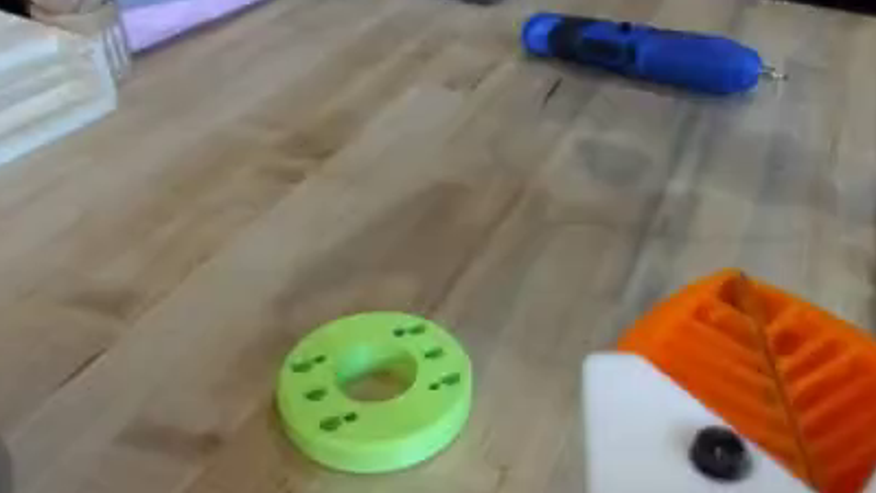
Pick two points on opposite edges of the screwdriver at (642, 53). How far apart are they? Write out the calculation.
Real size ≈ 20.6 cm
Opposite edges: (523, 34), (760, 73)
Size in pixels = √((760 − 523)² + (73 − 34)²) = 240 px
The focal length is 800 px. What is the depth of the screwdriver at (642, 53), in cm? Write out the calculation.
Depth = focal length × real size ÷ size in pixels = 800 × 20.6 ÷ 240 = 68.7 cm
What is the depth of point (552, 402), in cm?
38.6
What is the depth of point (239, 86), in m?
0.629
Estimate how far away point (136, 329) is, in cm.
40.8
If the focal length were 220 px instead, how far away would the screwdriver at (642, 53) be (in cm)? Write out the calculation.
Depth = focal length × real size ÷ size in pixels = 220 × 20.6 ÷ 240 = 18.9 cm
